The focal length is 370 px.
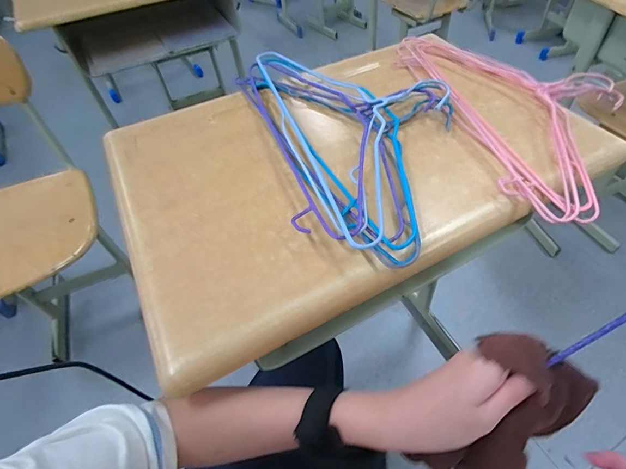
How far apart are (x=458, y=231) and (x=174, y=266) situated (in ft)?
0.95

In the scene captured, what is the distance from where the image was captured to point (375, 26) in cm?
167.0

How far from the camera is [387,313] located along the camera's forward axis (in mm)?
1148

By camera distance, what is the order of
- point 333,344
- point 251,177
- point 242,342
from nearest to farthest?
point 242,342 < point 251,177 < point 333,344

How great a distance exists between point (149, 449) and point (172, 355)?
0.07 meters

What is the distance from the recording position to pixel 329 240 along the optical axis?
37.7cm

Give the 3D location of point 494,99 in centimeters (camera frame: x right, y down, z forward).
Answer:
(26.4, -19.7, 51.1)

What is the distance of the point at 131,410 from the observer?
31.6cm

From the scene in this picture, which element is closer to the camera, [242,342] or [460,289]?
[242,342]

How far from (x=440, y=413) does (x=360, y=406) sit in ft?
0.20

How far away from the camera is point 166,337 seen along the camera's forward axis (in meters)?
0.33

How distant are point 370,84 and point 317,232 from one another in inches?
12.17

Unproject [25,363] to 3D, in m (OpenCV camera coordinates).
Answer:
(-0.912, 0.412, 1.251)

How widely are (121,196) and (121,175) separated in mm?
37

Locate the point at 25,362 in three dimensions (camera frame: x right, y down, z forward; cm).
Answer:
(-91.2, 41.0, 125.1)

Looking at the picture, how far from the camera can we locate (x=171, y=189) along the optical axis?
0.44 meters

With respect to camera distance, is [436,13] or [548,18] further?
[548,18]

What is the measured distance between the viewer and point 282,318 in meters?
0.33

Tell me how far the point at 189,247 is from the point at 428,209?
0.830 ft

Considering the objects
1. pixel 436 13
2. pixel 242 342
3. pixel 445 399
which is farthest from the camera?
pixel 436 13

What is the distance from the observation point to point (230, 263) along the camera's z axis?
36.9cm

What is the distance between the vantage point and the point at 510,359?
10.16 inches

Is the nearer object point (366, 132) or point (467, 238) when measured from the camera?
point (467, 238)
